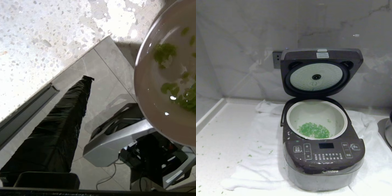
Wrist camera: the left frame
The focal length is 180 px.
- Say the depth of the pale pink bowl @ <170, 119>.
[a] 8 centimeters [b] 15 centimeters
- b
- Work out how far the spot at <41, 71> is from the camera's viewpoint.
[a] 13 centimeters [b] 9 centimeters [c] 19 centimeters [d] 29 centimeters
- c
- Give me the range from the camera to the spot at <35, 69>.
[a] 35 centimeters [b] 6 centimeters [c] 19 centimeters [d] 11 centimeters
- c
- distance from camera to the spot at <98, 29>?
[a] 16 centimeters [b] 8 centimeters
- a
